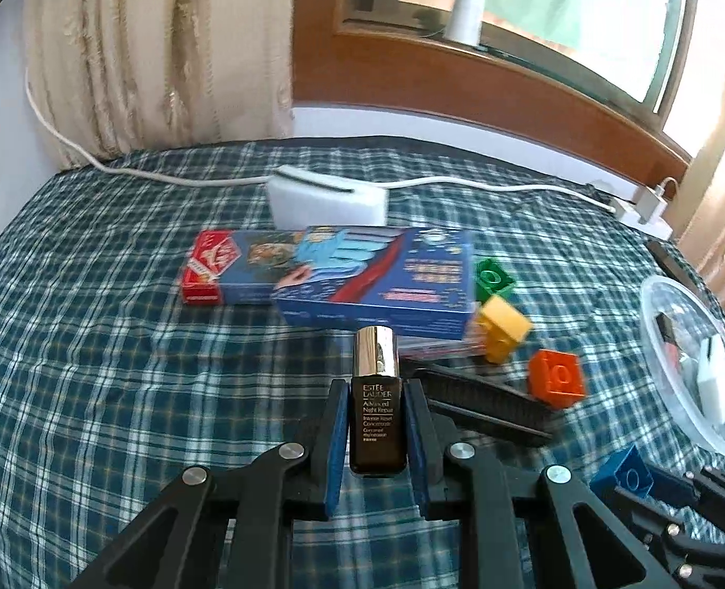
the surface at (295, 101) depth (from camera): 382 mm
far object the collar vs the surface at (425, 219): no collar visible
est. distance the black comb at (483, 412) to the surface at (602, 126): 560 mm
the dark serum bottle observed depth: 106 mm
